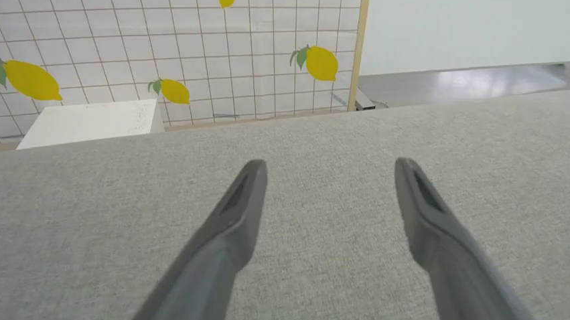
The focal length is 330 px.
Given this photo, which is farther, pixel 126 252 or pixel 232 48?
pixel 232 48

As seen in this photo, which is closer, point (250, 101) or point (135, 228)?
point (135, 228)

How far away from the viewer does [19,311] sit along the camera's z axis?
5.51 inches

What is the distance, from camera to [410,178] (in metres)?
0.09

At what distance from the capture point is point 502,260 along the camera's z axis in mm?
153

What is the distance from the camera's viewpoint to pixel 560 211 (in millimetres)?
178

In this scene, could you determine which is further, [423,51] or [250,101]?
[423,51]

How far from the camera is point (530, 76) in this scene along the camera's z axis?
4.047 feet

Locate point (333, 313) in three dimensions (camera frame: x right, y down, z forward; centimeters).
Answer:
(2.0, 6.3, 13.5)

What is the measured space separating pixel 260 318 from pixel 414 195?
8.6 centimetres

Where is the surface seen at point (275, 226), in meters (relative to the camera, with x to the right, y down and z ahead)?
(-0.005, 0.035, 0.174)

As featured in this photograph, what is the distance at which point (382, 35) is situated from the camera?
0.95 meters

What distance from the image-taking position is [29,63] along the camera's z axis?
2.120ft

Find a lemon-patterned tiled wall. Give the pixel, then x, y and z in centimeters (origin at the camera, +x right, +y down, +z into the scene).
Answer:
(124, 18), at (-30.2, -26.9, 63.2)

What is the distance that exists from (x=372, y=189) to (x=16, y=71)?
0.75 meters

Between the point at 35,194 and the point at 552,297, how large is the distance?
10.89 inches

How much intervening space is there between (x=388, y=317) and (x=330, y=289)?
26 mm

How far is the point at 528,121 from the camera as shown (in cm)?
27.6
